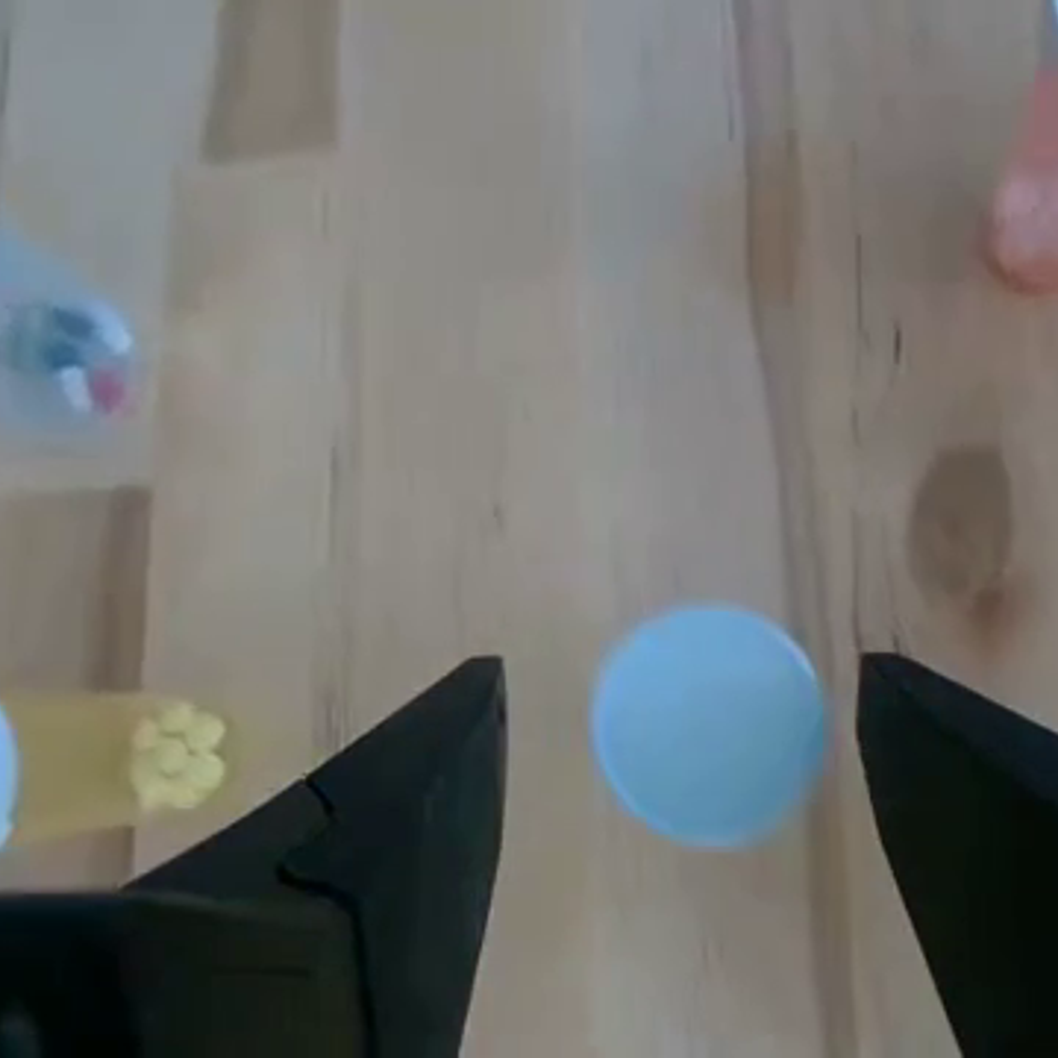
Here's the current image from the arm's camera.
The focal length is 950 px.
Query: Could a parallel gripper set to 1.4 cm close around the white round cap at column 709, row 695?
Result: No
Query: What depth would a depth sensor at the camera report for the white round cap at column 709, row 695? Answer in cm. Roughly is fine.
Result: 11
